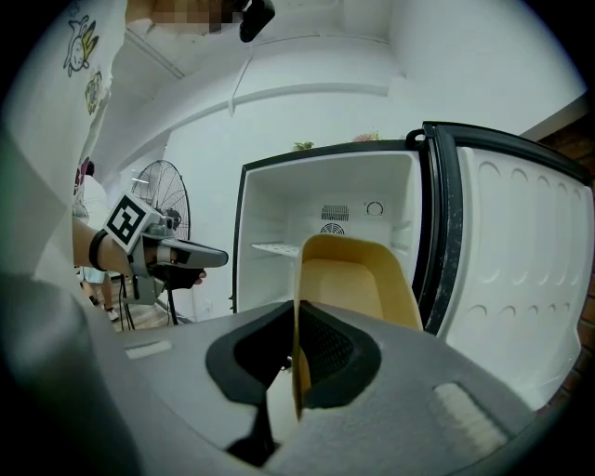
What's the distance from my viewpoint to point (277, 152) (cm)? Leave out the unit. 82.3
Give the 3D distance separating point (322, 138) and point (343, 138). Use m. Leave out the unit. 0.130
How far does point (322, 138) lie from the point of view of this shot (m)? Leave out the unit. 0.759
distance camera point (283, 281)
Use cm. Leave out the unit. 51.6
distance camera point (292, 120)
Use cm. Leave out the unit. 80.4
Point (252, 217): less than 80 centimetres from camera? yes
